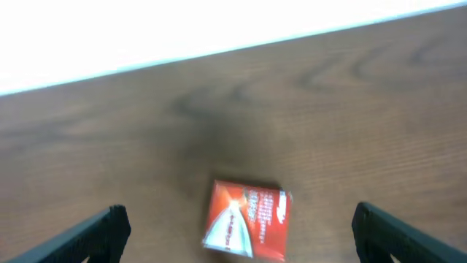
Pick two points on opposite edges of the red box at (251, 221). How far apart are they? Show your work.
Actual span: about 8.5 cm
Edge pixels: (208, 215), (287, 226)
Apparent span = sqrt((287 - 208)^2 + (226 - 215)^2) = 80 px
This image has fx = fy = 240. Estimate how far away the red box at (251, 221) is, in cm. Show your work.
Distance from the camera = focal length * actual span / apparent span = 240 * 8.5 / 80 = 25.5 cm
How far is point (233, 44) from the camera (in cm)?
39.6
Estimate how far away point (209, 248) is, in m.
0.272
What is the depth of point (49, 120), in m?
0.359
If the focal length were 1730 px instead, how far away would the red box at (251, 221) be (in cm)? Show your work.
Distance from the camera = focal length * actual span / apparent span = 1730 * 8.5 / 80 = 183.8 cm
